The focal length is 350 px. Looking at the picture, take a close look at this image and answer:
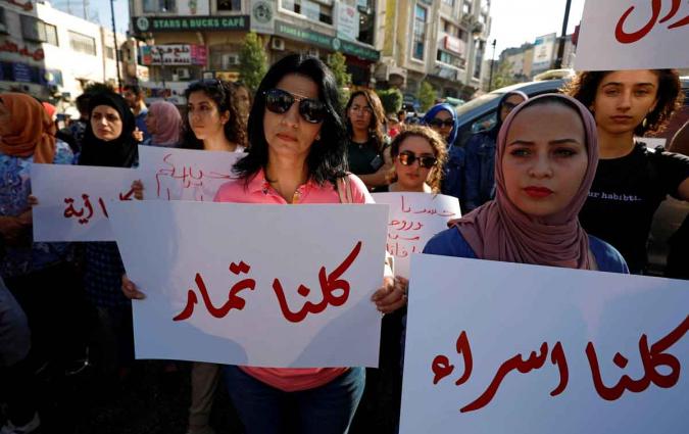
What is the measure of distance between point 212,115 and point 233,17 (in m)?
27.6

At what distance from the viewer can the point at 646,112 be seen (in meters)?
1.46

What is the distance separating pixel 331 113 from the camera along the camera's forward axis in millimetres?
1343

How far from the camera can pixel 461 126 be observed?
355 cm

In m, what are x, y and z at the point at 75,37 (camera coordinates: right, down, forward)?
(-23.15, -15.43, 30.28)

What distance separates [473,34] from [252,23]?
108ft

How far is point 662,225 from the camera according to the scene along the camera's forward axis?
8.89 feet

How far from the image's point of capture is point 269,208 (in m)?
1.09

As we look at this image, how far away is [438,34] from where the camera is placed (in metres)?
38.5

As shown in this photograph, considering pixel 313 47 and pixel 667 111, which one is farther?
pixel 313 47

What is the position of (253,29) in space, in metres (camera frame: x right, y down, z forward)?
(-6.52, -13.48, 25.30)

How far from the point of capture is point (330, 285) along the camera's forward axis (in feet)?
3.70

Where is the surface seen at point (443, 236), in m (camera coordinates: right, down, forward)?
(0.29, 0.06, 1.03)

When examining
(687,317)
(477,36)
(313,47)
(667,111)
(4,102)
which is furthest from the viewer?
(477,36)

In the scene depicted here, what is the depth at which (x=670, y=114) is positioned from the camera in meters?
1.55

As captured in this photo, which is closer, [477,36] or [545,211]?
[545,211]

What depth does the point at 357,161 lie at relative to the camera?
3.01 m

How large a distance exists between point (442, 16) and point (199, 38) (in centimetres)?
2663

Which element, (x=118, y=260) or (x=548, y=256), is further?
(x=118, y=260)

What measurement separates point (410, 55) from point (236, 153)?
3824 cm

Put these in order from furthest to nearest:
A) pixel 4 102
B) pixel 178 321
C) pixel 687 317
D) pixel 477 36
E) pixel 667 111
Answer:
pixel 477 36, pixel 4 102, pixel 667 111, pixel 178 321, pixel 687 317

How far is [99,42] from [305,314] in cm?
4212

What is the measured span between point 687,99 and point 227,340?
4.05 m
